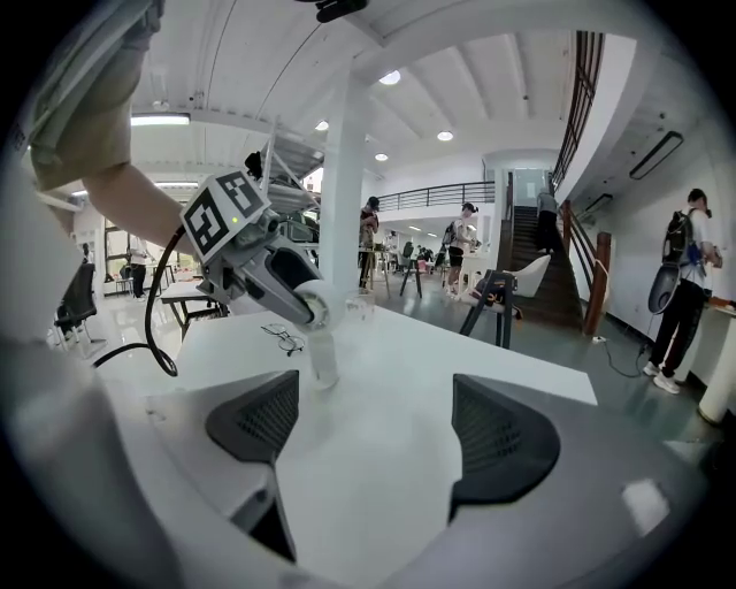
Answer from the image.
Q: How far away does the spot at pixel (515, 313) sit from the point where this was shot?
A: around 0.9 meters
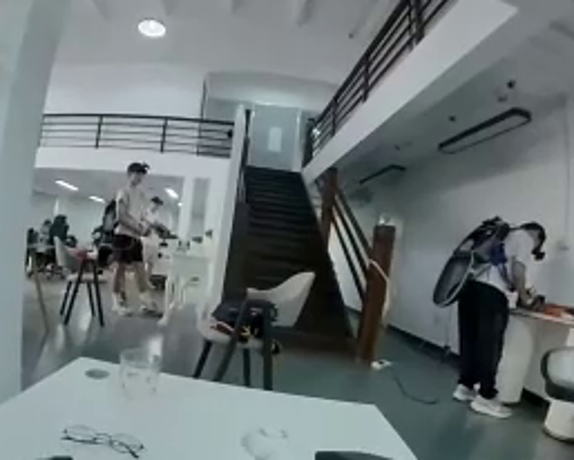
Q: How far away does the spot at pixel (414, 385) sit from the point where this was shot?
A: around 2.6 meters
